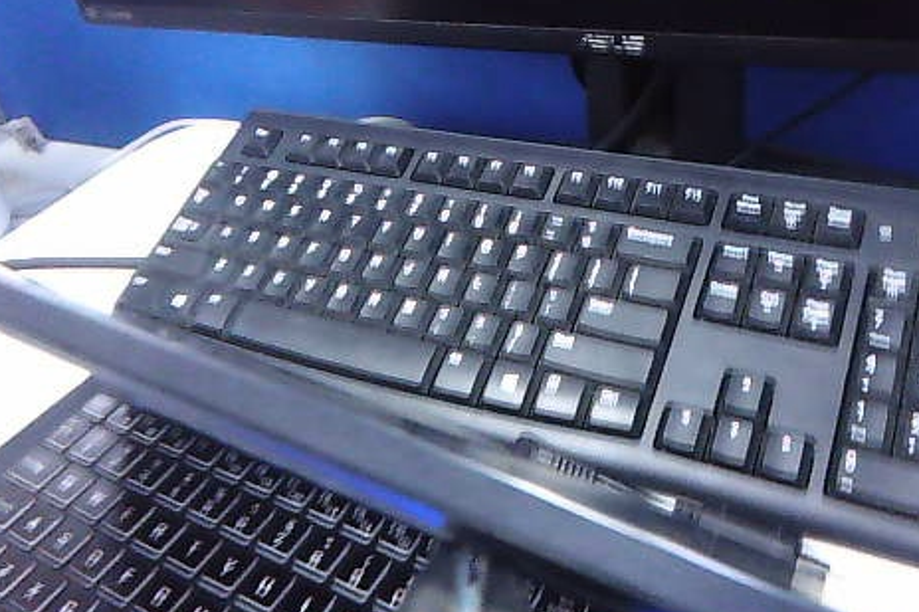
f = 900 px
**Along the gripper's forward direction, how far do the fingertips have left to the separate black keyboard at (864, 363)? Measure in centimetres.**
19.6cm

**Sideways distance, fingertips to the separate black keyboard at (864, 363)? Measure in centimetres.**
right by 12.1cm

